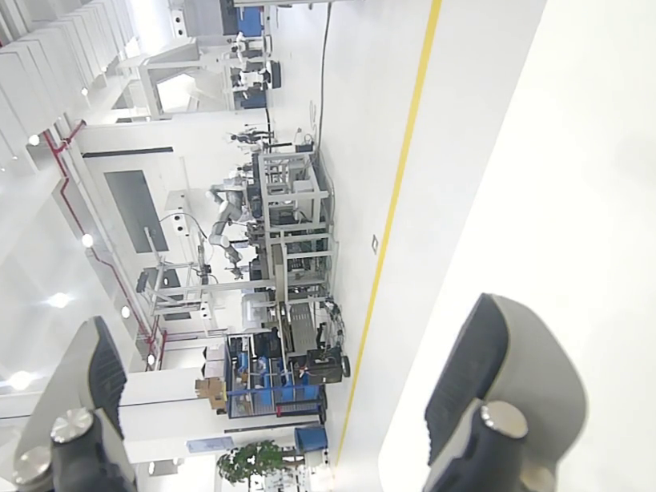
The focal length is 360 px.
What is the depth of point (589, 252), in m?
0.244
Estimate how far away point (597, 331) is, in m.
0.244
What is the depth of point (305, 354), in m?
4.566
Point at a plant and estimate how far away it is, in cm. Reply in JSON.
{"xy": [260, 457], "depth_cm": 601.1}
